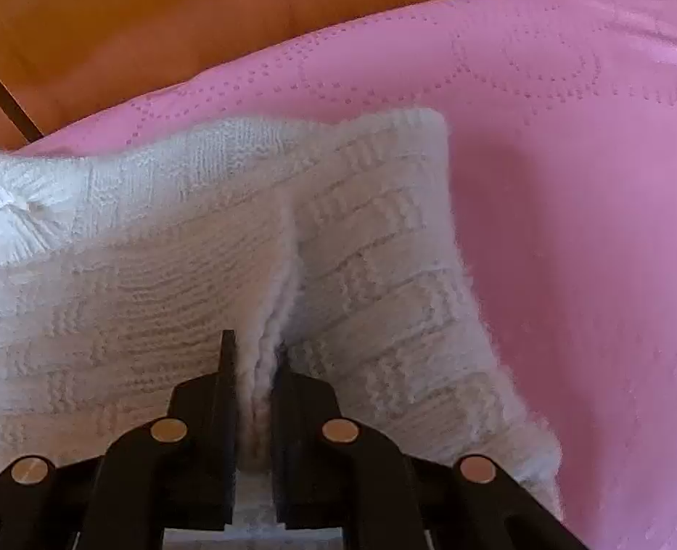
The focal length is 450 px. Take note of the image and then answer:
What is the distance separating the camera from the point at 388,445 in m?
0.080

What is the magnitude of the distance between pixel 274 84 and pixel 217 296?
17.0cm

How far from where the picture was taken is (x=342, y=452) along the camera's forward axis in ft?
0.254

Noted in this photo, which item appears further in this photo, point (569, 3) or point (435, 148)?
point (569, 3)

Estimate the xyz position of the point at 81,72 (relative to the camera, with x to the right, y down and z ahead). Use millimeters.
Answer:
(-184, -149, 265)

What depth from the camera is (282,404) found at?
9.3 cm

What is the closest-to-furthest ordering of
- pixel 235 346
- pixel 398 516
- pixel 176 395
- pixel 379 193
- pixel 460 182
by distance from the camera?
pixel 398 516, pixel 176 395, pixel 235 346, pixel 379 193, pixel 460 182

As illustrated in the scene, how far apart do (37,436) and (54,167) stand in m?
0.145

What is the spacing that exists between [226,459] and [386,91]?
20.7cm

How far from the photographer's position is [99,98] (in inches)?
11.29

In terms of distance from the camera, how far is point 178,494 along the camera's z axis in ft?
0.223

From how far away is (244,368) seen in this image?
107 mm

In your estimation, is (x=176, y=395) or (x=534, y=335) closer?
(x=176, y=395)

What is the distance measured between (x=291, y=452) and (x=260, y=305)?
5.2 cm

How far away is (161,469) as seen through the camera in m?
0.068

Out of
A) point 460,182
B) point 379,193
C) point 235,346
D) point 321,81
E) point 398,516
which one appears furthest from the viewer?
point 321,81

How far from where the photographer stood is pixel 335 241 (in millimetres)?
137

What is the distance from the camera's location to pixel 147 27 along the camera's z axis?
257 mm

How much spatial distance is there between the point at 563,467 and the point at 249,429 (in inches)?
3.76

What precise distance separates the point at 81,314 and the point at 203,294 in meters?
0.050

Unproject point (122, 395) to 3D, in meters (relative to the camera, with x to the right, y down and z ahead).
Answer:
(-0.065, 0.039, 0.124)

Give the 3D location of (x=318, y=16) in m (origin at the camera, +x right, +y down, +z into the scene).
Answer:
(-0.008, -0.186, 0.287)

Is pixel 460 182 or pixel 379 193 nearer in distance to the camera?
pixel 379 193
